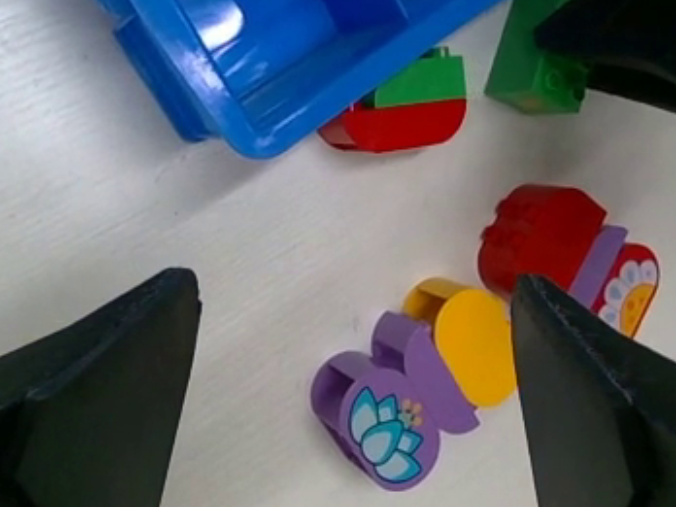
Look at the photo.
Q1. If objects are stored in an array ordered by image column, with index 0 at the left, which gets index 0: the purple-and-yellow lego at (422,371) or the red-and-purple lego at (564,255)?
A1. the purple-and-yellow lego

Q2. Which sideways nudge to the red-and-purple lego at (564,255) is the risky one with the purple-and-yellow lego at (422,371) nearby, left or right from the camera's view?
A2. left

